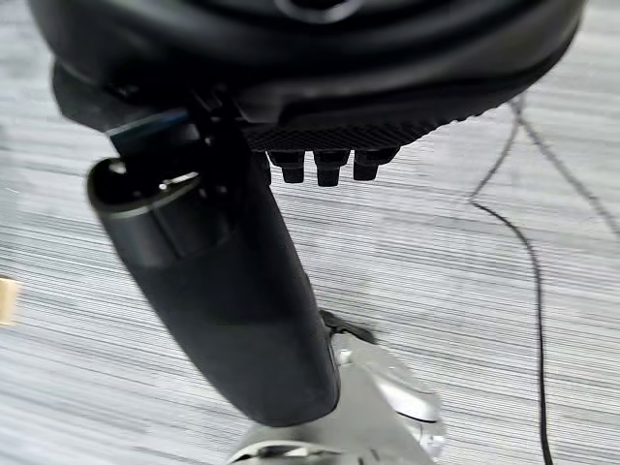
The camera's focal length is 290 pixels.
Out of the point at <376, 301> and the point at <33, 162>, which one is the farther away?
point at <33, 162>

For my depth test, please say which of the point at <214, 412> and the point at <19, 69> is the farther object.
point at <19, 69>

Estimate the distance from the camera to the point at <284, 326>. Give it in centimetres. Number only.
7.9

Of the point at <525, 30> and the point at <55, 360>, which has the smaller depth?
point at <525, 30>

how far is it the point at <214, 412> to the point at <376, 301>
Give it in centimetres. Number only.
45.2

